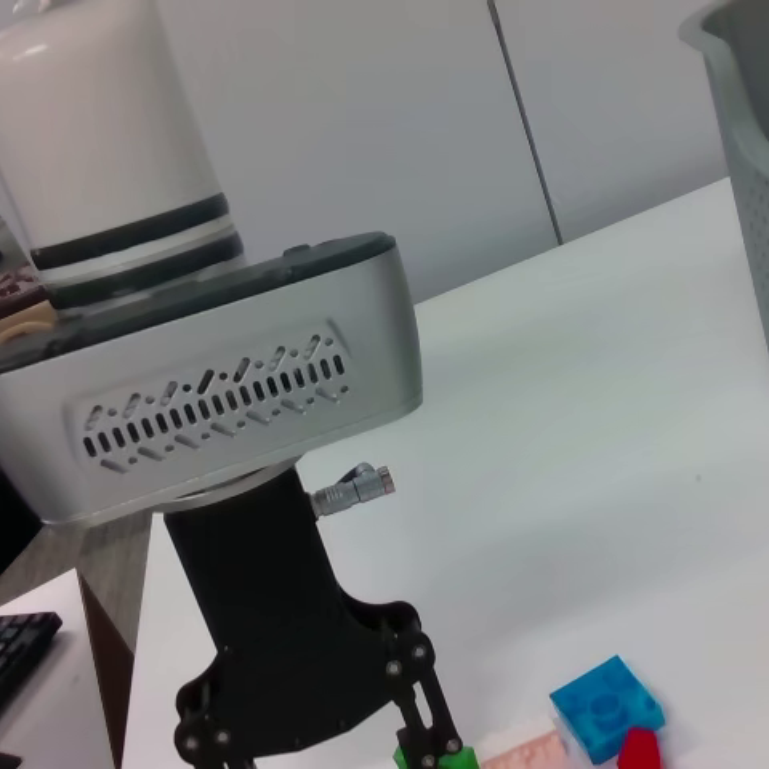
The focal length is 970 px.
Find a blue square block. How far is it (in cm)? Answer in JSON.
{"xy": [606, 700], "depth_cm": 36.7}
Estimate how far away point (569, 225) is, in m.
0.800
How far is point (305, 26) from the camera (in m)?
0.698
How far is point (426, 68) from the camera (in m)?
0.725
